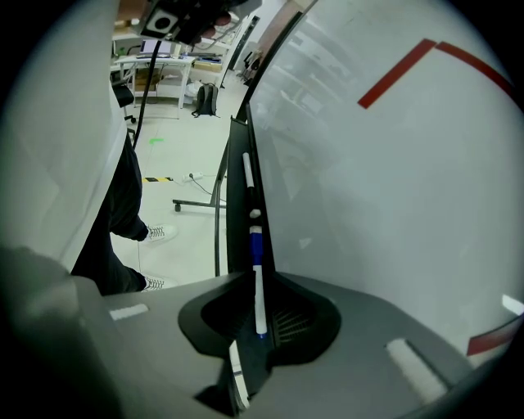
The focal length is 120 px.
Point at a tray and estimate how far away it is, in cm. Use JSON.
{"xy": [238, 238], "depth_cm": 13.5}
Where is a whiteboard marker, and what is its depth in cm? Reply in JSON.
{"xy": [259, 292], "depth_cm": 10.7}
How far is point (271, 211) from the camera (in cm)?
14.1
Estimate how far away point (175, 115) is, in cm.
110.8
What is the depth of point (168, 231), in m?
0.675
